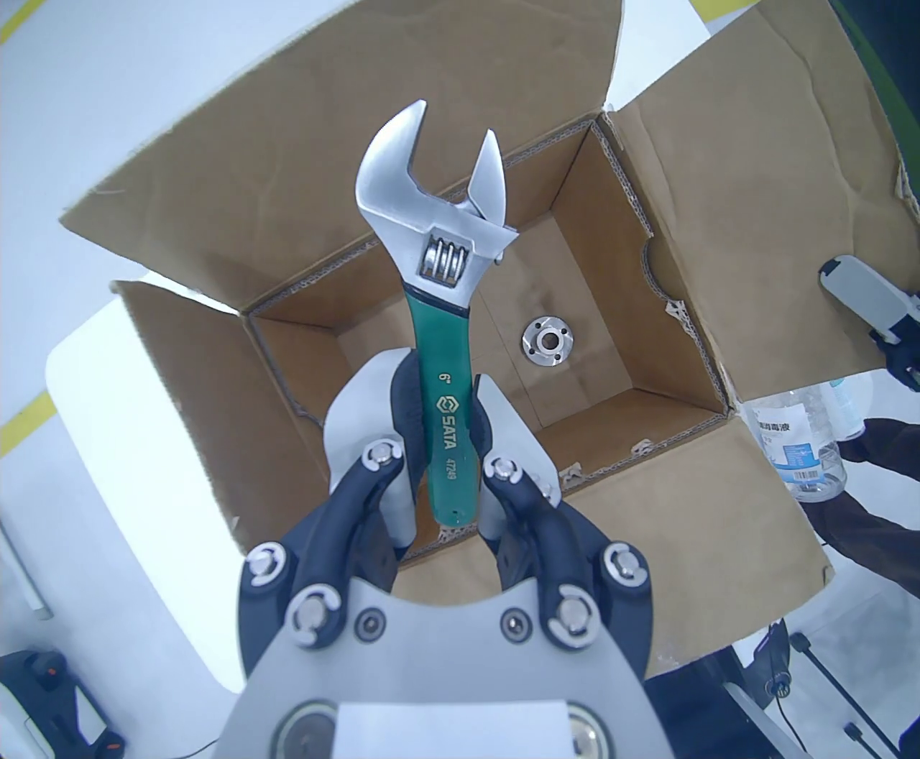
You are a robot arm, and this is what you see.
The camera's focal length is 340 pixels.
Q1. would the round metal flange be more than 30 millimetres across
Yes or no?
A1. Yes.

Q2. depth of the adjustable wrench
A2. Roughly 100 millimetres.

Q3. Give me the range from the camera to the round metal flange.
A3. Roughly 398 millimetres.

